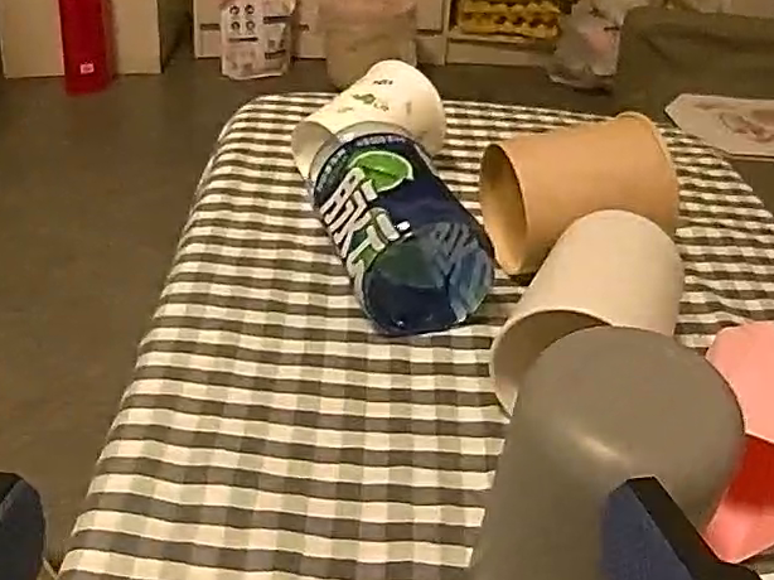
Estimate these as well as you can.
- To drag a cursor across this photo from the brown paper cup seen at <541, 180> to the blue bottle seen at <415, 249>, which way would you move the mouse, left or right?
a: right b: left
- b
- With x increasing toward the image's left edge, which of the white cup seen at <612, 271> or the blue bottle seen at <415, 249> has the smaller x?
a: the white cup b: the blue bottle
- a
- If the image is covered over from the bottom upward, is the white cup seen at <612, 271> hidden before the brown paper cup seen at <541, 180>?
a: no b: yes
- b
